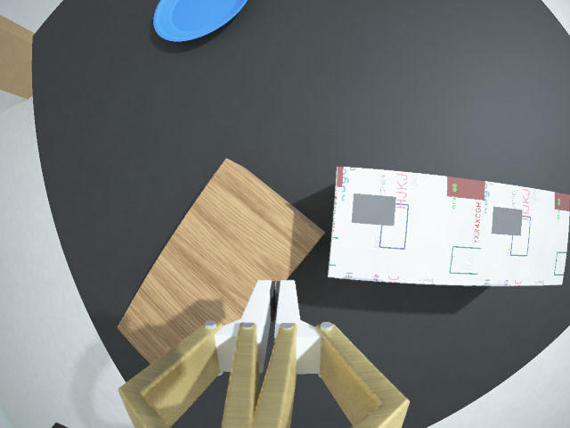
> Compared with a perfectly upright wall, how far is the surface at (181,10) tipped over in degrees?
about 90°
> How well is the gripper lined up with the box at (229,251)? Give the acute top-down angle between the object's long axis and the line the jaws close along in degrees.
about 51°
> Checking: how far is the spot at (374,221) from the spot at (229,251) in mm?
about 130 millimetres
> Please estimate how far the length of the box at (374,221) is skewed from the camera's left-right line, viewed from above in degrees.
about 5°
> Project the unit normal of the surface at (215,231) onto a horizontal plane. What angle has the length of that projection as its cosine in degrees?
about 90°
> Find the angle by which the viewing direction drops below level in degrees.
about 79°
